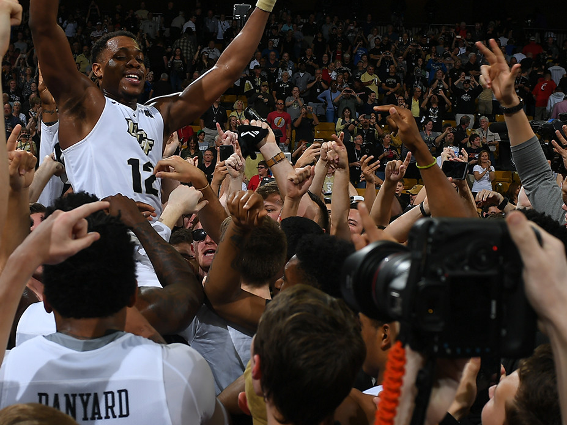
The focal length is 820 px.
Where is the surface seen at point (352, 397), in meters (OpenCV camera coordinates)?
(0.23, 0.61, 2.72)

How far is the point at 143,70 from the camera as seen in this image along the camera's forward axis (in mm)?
5339

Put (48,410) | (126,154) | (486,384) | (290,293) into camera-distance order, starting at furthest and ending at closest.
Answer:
(126,154) > (486,384) > (290,293) > (48,410)

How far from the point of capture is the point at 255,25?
5604 millimetres

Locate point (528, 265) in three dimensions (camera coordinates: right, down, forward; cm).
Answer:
(46, 10, 155)

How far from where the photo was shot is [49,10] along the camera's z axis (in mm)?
4403

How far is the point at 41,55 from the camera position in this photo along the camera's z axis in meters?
4.54

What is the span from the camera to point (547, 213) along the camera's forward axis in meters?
4.63

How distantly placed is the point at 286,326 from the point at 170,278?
53.0 inches

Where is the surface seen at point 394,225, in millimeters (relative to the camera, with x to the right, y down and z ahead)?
(643, 78, 4786)

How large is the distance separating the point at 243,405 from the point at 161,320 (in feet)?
1.58

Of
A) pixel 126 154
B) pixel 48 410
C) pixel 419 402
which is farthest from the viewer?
pixel 126 154

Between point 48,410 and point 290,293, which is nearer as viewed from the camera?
point 48,410

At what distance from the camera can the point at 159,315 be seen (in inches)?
124

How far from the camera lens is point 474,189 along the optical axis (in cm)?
1432

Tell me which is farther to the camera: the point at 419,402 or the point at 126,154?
the point at 126,154

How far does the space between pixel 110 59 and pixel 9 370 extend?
3.19 m

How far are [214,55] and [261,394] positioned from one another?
2016cm

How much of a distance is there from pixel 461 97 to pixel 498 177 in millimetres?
3218

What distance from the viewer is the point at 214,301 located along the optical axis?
355cm

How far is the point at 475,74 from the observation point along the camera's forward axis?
20870 mm

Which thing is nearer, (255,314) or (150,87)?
(255,314)

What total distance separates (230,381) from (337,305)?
1.34 meters
